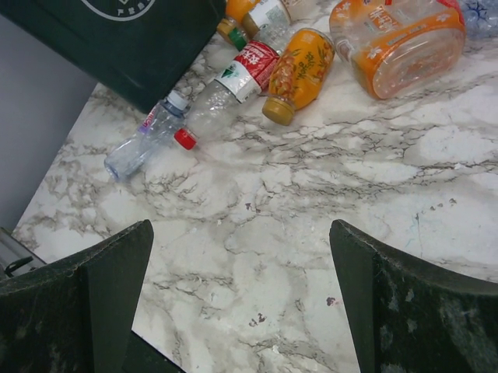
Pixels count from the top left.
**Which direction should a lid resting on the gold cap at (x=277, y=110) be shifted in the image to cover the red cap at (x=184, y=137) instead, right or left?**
Left.

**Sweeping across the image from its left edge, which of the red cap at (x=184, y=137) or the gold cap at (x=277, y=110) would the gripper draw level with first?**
The red cap.

